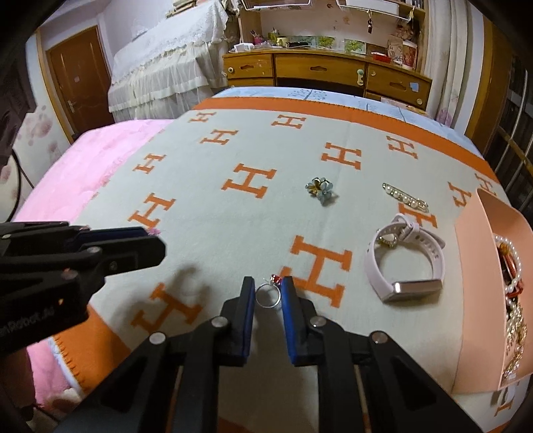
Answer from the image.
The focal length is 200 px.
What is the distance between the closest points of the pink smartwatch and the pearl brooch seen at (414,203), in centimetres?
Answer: 4.3
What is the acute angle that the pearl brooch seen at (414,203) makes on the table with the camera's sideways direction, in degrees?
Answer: 36
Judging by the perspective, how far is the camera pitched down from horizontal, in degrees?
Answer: 50
